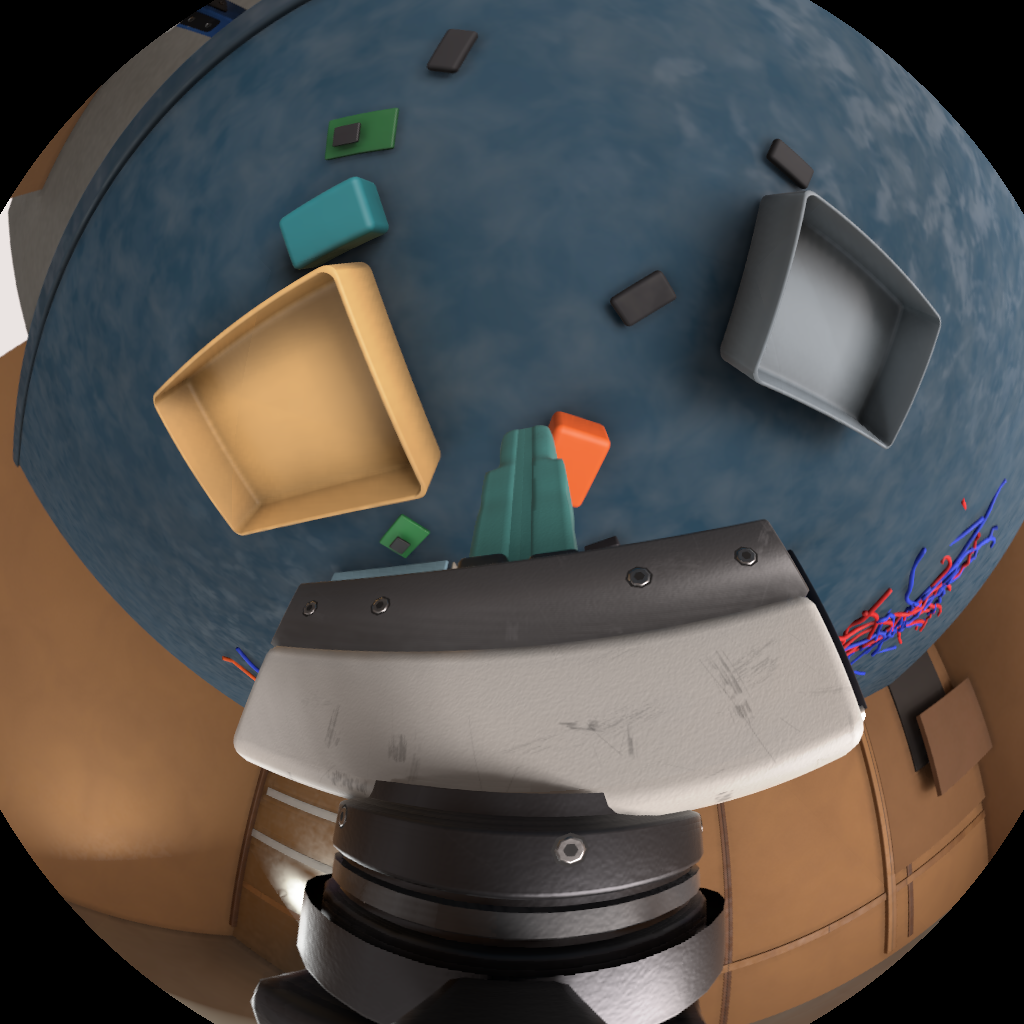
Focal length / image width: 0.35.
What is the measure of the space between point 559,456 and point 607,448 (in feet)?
0.11

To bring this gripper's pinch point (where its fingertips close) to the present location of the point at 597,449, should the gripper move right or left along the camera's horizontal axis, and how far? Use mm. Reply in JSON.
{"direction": "right", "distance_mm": 48}

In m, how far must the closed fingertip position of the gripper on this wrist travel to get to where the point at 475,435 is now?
0.12

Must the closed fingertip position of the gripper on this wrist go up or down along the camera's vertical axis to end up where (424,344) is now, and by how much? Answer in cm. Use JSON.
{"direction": "up", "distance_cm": 8.4}

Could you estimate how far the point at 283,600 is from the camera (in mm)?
428

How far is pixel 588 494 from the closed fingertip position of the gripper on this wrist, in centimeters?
14.8

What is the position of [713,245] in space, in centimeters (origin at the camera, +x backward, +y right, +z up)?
(-15.6, 12.7, 16.8)

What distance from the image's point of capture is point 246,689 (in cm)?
83.5

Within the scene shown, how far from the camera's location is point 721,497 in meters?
0.28

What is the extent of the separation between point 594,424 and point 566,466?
0.120 ft

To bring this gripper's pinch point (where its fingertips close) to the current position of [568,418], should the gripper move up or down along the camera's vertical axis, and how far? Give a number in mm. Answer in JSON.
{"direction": "up", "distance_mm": 36}

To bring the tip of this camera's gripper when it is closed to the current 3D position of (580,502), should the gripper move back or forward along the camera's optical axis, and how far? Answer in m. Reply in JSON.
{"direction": "forward", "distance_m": 0.106}

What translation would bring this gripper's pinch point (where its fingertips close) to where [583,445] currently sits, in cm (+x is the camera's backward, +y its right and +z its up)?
(-7.5, 3.8, 1.6)

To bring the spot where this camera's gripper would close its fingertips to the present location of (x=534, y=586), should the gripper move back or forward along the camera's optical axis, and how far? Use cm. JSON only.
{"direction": "back", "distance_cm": 8.7}

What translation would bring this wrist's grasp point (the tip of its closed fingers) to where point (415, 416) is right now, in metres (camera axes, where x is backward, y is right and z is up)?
(-0.076, -0.072, 0.036)

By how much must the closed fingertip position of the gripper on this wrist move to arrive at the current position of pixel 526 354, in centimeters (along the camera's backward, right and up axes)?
(-6.7, 0.2, 7.5)

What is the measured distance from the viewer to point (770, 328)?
0.14 m

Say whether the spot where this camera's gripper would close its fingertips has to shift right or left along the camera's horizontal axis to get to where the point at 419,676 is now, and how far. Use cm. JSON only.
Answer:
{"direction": "left", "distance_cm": 2.3}

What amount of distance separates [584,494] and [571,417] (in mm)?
55

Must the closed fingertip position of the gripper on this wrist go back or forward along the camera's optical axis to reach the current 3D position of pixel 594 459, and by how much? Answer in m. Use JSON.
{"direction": "forward", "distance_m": 0.081}
